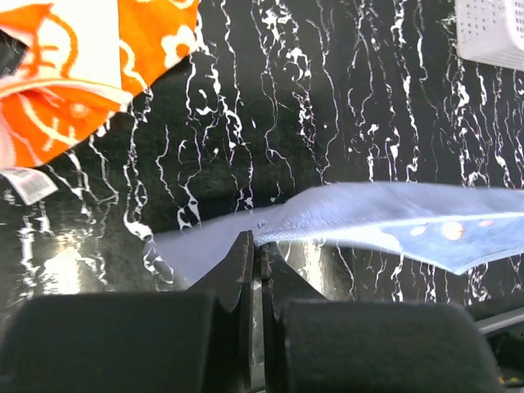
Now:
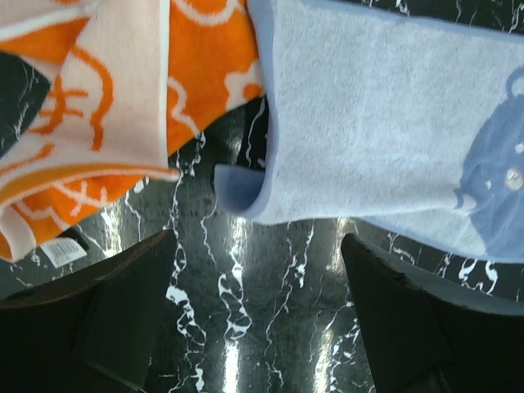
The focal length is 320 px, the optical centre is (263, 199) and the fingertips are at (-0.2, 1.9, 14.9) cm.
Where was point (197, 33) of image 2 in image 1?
[138, 8]
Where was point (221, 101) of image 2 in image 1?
[161, 59]
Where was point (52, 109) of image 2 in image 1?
[30, 62]
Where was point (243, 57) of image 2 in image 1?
[173, 23]
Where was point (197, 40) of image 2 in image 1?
[138, 12]
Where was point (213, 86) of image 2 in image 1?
[153, 48]
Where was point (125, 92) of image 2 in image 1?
[87, 48]
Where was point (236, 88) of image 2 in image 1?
[170, 49]
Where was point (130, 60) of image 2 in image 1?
[90, 24]
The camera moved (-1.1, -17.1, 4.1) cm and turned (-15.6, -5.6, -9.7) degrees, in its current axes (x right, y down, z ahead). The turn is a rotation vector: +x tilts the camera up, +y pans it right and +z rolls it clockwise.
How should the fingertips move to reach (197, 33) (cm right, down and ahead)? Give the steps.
Match in image 1: (138, 8)
Lens distortion: small
With the camera's turn undone = (138, 8) rotated by (15.6, 5.6, 9.7) degrees = (196, -149)
Disparity in y = -149 - 33 = -182 px
Pixels from centre = -149 - 199 = -348 px
Depth = (focal length * move down - pixels from centre * move ahead) / disparity = (320 * (-17.1) - (-348) * 4.1) / (-182) = (-5472 - (-1426.8)) / (-182) = -4045.2 / (-182) = 22.2 cm
Right of the camera = (x - centre x) * depth / focal length = (197 - 263) * 22.2 / 320 = -4.6 cm
Down from the camera = (y - centre y) * depth / focal length = (33 - 199) * 22.2 / 320 = -11.5 cm
Offset = (right, down, depth) - fingertips = (-4.6, -11.5, 22.2) - (-0.2, 1.9, 14.9) = (-4.4, -13.4, 7.3) cm
Is that point where the fingertips would close? no
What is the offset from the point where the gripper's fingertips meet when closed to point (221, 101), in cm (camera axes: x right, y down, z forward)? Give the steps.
Match in image 1: (161, 59)
Lens distortion: small
With the camera's turn undone = (161, 59) rotated by (15.6, 5.6, 9.7) degrees = (216, -73)
Disparity in y = -73 - 101 = -174 px
Pixels from centre = -73 - 199 = -272 px
Depth = (focal length * move down - pixels from centre * move ahead) / disparity = (320 * (-17.1) - (-272) * 4.1) / (-174) = (-5472 - (-1115.2)) / (-174) = -4356.8 / (-174) = 25.0 cm
Right of the camera = (x - centre x) * depth / focal length = (221 - 263) * 25.0 / 320 = -3.3 cm
Down from the camera = (y - centre y) * depth / focal length = (101 - 199) * 25.0 / 320 = -7.7 cm
Offset = (right, down, depth) - fingertips = (-3.3, -7.7, 25.0) - (-0.2, 1.9, 14.9) = (-3.1, -9.6, 10.1) cm
Is that point where the fingertips would close? no
